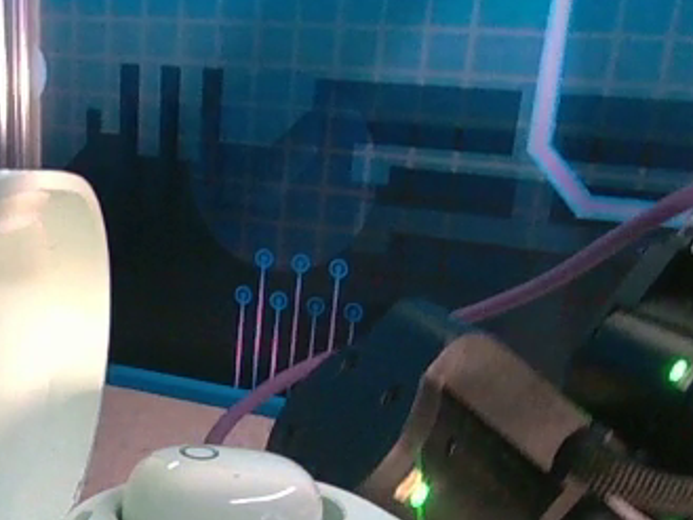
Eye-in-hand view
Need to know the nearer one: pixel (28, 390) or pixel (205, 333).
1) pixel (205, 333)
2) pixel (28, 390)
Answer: 2
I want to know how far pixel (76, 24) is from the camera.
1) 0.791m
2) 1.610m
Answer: 1
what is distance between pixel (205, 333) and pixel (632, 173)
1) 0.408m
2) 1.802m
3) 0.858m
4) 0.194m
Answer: 1
